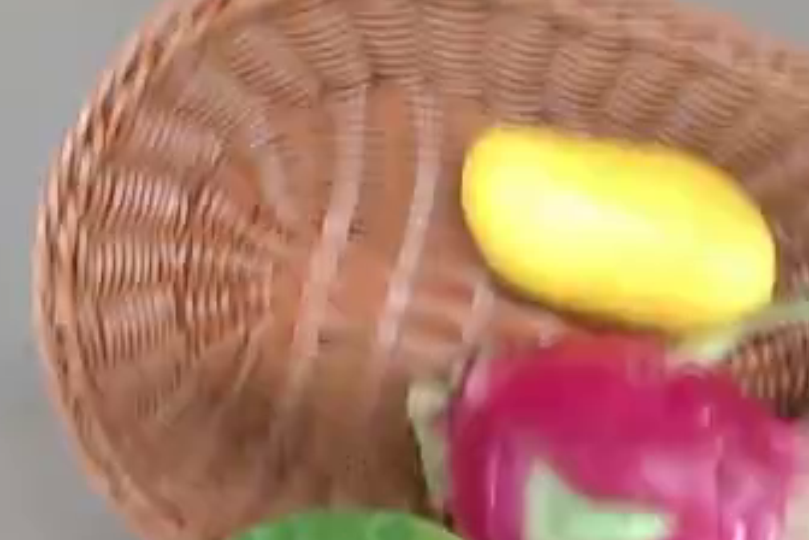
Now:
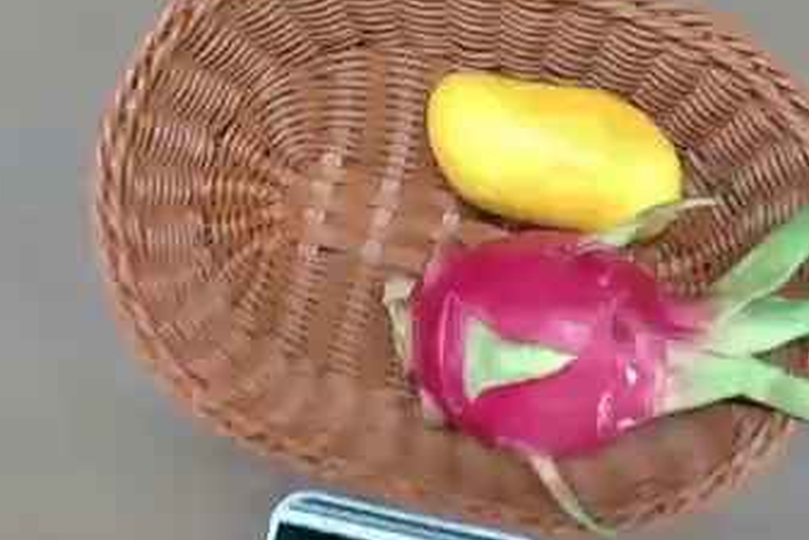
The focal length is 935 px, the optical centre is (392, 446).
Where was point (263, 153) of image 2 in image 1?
[250, 216]
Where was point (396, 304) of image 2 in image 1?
[426, 422]
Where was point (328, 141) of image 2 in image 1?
[332, 200]
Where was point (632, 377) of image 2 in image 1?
[740, 538]
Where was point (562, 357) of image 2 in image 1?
[655, 517]
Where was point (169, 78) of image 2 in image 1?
[134, 129]
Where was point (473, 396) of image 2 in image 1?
out of view
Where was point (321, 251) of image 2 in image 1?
[322, 338]
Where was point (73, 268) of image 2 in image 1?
[12, 354]
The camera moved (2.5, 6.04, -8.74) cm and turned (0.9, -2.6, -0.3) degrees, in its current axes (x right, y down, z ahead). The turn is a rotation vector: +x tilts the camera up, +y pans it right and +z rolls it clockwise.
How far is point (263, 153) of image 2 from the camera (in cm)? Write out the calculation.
In image 1: (250, 216)
Lens distortion: small
With the camera's turn undone = (250, 216) rotated by (-0.9, 2.6, 0.3) degrees = (295, 232)
Disparity in y = 232 − 153 = 79 px
Pixels from centre = 232 − 446 = -214 px
Depth = (focal length × move down − pixels from centre × move ahead) ÷ disparity = (935 × 6.04 − (-214) × (-8.74)) ÷ 79 = (5647.4 − 1870.36) ÷ 79 = 3777.04 ÷ 79 = 47.8 cm
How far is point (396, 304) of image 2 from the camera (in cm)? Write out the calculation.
In image 1: (426, 422)
Lens distortion: small
With the camera's turn undone = (426, 422) rotated by (-0.9, 2.6, 0.3) degrees = (469, 437)
Disparity in y = 437 − 304 = 133 px
Pixels from centre = 437 − 446 = -9 px
Depth = (focal length × move down − pixels from centre × move ahead) ÷ disparity = (935 × 6.04 − (-9) × (-8.74)) ÷ 133 = (5647.4 − 78.66) ÷ 133 = 5568.74 ÷ 133 = 41.9 cm
